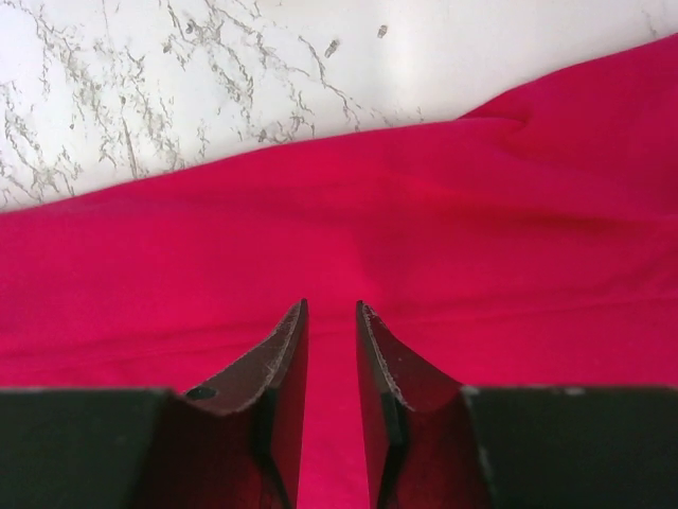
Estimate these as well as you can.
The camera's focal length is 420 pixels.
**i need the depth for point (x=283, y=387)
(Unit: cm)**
approximately 7.9 centimeters

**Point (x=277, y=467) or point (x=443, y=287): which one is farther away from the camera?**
point (x=443, y=287)

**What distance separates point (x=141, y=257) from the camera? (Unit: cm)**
approximately 23.0 centimeters

